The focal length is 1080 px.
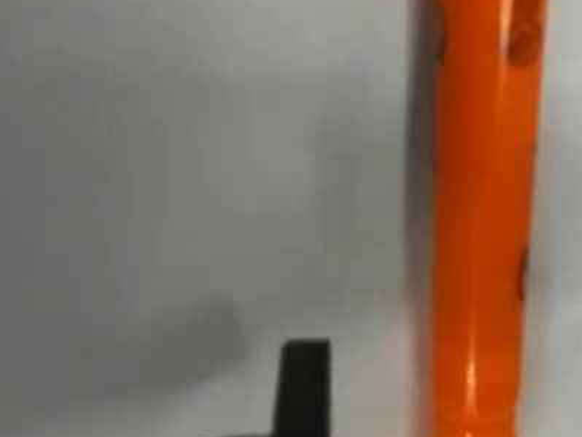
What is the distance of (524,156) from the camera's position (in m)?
0.178

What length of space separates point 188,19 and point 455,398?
81 millimetres

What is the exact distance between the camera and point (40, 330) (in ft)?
0.604

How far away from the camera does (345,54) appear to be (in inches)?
7.16

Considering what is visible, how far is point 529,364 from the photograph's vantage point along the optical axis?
21.1 cm

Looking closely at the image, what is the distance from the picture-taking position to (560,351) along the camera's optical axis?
8.35 inches

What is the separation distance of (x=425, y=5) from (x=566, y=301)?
6.6 cm

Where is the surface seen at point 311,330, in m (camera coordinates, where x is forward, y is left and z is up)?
(0.197, -0.004, -0.021)

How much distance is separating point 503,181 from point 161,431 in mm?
77

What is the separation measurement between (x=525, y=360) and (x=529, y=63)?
6.5cm

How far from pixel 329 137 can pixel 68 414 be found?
0.220 feet

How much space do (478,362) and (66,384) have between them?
0.073m

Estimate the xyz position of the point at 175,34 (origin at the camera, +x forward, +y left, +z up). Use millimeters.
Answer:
(174, 18, 29)

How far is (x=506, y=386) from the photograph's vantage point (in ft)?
0.632

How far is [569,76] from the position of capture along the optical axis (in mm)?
194

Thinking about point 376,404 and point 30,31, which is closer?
point 30,31

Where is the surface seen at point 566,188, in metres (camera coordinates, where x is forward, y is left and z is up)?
(0.201, -0.052, 0.006)

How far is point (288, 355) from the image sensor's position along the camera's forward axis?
0.504ft

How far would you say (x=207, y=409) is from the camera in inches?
7.75
